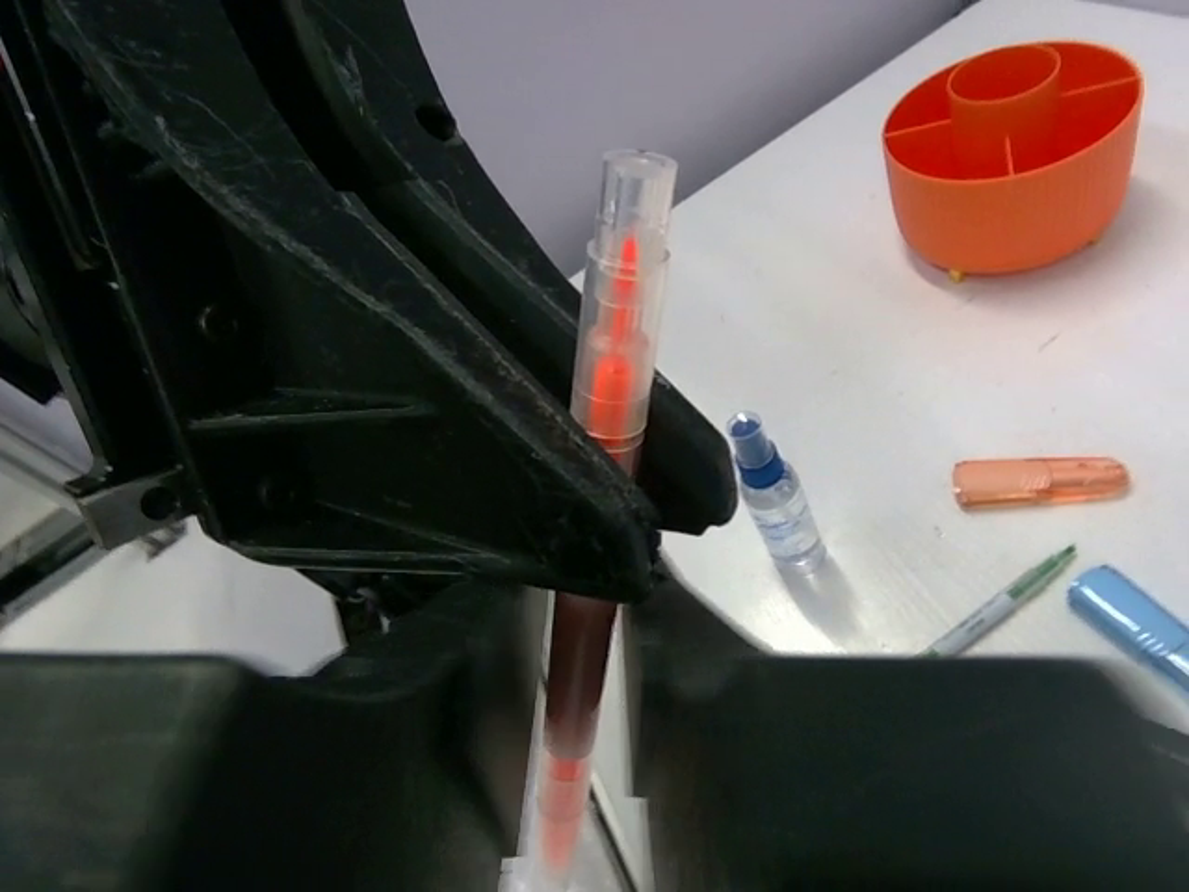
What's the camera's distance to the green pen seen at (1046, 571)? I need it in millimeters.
375 mm

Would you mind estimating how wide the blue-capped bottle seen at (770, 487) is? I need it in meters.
0.029 m

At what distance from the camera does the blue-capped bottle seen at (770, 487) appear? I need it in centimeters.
37.2 cm

